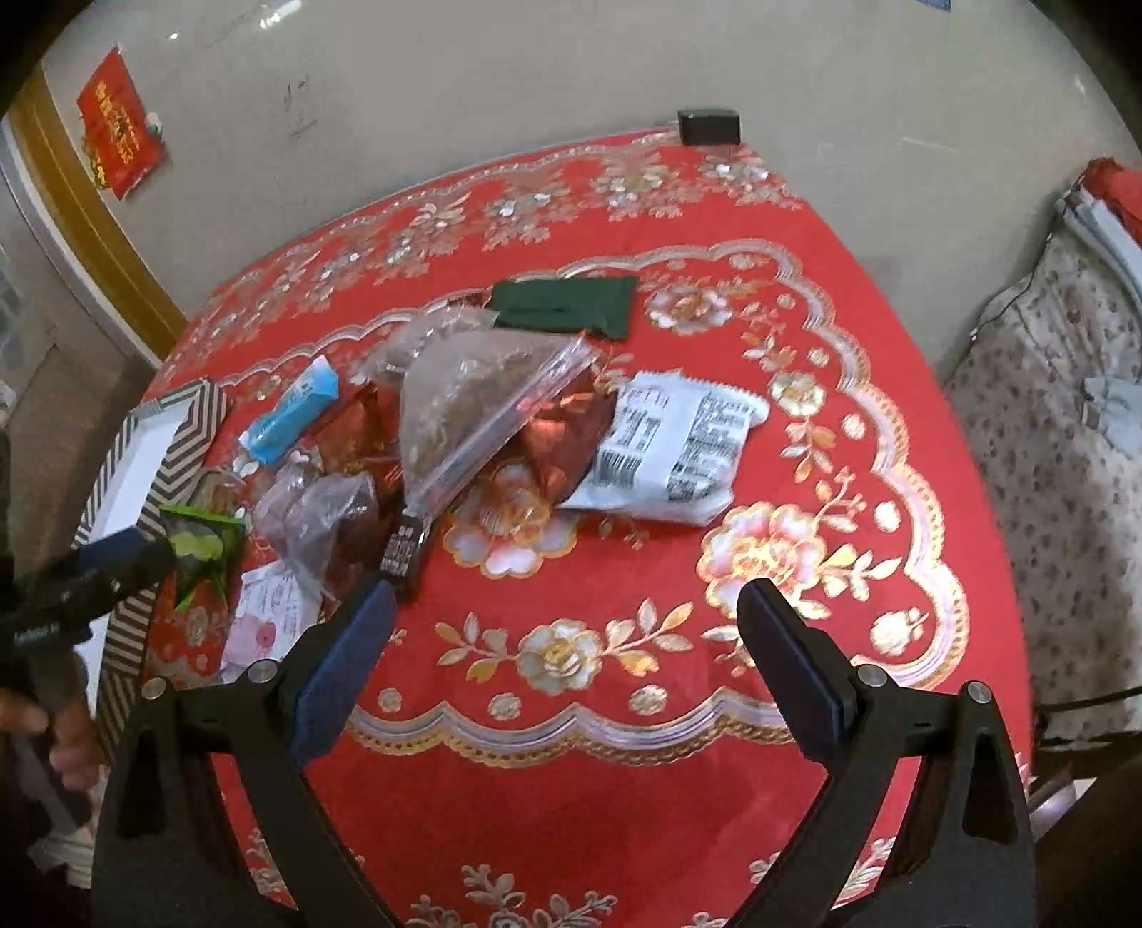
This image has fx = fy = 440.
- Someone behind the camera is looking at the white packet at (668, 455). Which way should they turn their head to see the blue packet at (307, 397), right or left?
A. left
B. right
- A
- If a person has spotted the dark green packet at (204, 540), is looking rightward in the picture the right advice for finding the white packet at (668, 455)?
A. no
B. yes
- B
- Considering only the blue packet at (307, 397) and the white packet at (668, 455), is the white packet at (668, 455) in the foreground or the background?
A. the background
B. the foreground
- B
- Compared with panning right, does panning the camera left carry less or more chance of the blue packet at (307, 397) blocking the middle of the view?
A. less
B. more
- B
